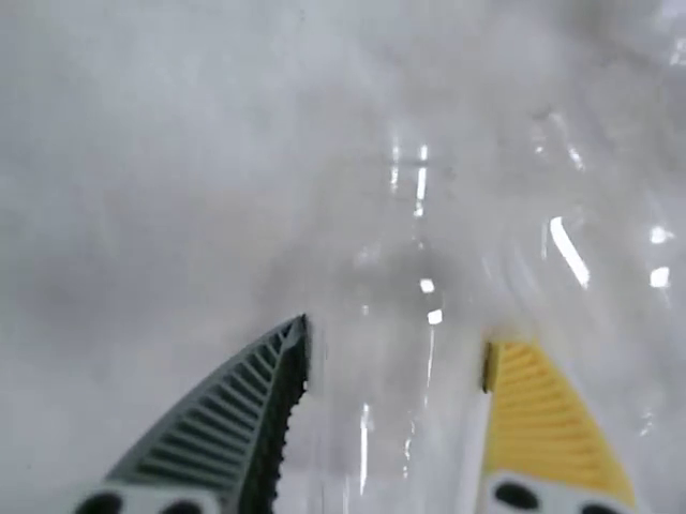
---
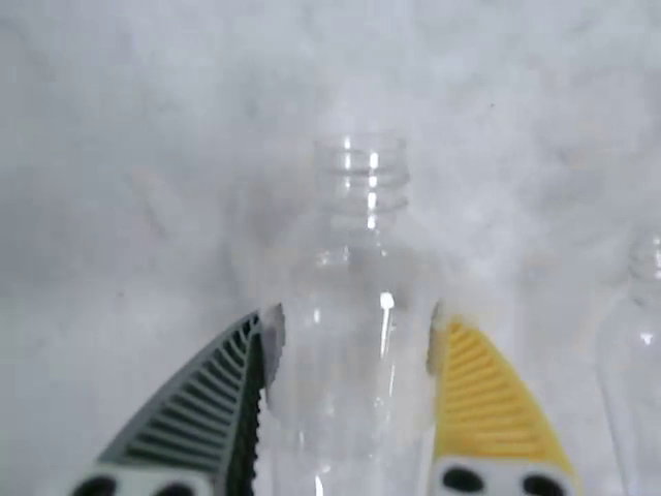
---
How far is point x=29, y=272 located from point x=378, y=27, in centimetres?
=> 11.1 cm
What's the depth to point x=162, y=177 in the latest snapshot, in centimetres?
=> 11.9 cm
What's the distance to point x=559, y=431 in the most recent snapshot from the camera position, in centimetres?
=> 14.8 cm
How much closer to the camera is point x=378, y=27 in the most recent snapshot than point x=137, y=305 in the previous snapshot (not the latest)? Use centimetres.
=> 2.5 cm
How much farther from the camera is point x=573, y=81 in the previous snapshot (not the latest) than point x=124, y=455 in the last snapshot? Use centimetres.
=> 2.7 cm
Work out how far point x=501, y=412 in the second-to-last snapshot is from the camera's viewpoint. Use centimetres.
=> 9.5 cm
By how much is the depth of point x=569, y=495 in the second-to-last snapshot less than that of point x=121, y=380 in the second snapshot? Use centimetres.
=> 6.5 cm
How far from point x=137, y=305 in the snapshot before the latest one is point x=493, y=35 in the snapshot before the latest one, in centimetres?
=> 11.3 cm
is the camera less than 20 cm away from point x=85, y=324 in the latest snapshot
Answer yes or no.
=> Yes
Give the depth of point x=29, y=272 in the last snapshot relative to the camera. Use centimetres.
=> 12.8 cm
